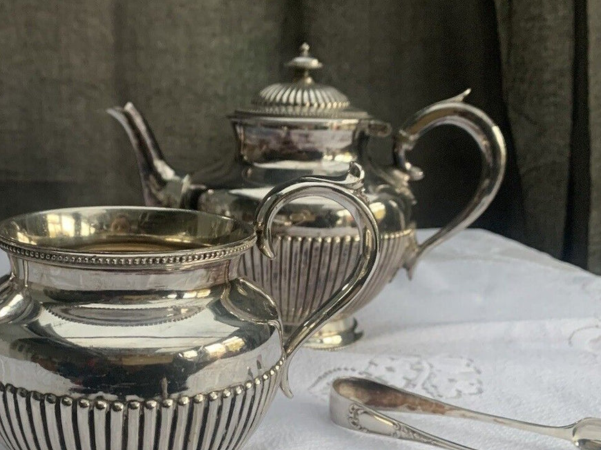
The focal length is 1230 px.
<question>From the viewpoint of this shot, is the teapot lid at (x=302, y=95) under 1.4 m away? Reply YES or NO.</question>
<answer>YES</answer>
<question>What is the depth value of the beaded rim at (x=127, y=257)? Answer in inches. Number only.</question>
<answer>15.8</answer>
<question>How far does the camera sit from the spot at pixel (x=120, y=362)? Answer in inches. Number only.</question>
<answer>15.7</answer>
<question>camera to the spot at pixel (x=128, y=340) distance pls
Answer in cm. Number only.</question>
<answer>40.2</answer>
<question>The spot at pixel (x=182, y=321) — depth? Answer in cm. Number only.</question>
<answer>40.9</answer>
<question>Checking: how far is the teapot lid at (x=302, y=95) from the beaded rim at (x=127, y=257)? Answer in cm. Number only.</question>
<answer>23.9</answer>
